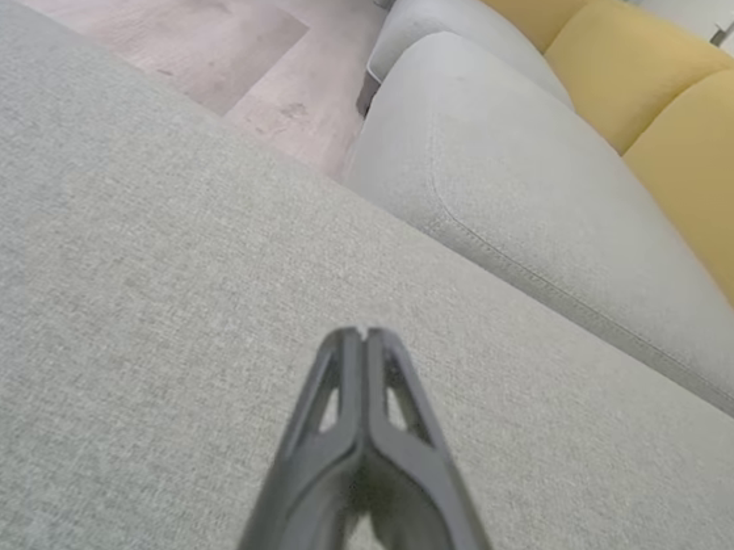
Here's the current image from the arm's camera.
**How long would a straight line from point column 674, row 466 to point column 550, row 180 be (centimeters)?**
50.6 centimeters

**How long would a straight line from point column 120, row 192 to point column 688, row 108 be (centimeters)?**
151.9 centimeters

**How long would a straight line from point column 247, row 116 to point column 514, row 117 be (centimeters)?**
63.2 centimeters

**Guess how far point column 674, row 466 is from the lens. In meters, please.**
0.344 meters

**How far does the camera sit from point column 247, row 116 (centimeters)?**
138.5 centimeters

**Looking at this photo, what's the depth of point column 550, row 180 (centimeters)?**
79.5 centimeters

